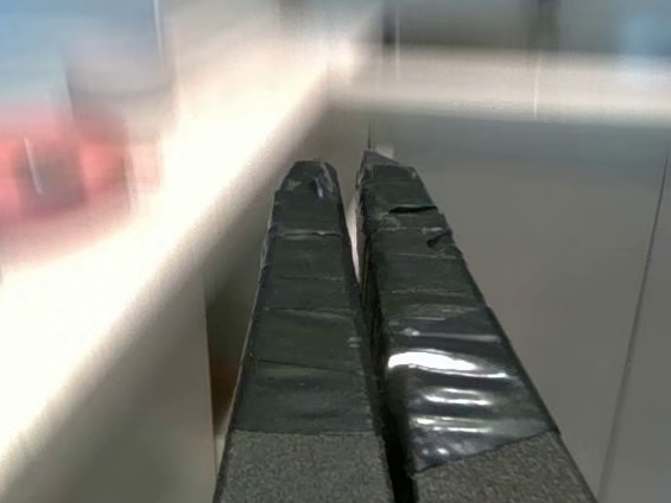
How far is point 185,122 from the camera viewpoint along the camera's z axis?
69.3 centimetres

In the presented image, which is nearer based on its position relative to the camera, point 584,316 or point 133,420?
point 133,420

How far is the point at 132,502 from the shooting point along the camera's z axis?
0.472 metres

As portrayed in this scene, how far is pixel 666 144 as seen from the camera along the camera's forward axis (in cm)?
79.3

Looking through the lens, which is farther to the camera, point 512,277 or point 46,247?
point 512,277

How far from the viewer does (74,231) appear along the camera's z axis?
475 millimetres

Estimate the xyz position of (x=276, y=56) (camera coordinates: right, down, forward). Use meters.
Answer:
(-0.076, -0.242, 0.939)

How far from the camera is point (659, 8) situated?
52.21 inches

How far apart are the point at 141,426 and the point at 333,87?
46.7cm

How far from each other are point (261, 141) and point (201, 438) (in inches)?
9.69

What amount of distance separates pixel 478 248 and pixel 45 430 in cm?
63.3

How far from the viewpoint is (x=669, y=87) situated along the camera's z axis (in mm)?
812

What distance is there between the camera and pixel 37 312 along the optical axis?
38.5cm

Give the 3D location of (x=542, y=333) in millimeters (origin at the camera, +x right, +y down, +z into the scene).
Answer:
(235, 95, 915)

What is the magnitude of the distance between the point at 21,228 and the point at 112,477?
0.160 metres

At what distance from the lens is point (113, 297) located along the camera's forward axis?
1.321ft

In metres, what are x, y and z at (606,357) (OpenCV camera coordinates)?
(0.306, 0.121, 0.910)

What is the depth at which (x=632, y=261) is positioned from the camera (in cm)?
85.4

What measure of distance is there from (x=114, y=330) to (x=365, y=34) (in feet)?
2.518

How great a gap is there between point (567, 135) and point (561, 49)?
1.682 feet

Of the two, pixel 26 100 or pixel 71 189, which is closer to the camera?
pixel 71 189
